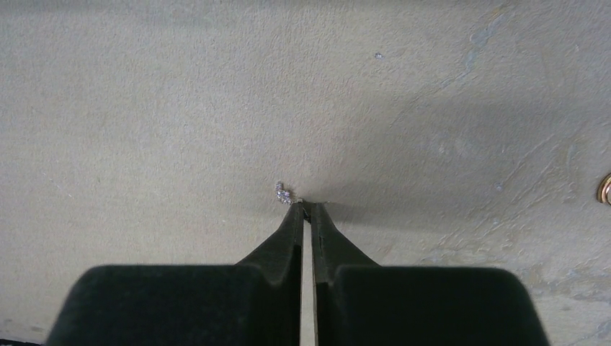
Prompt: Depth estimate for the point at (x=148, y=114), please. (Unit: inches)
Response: 5.3 inches

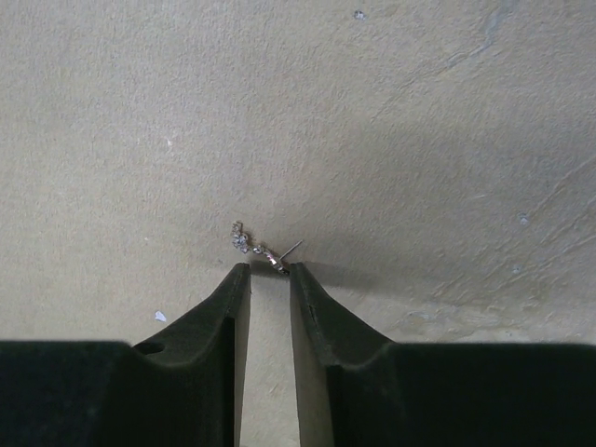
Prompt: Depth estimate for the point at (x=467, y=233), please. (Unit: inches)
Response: 5.3 inches

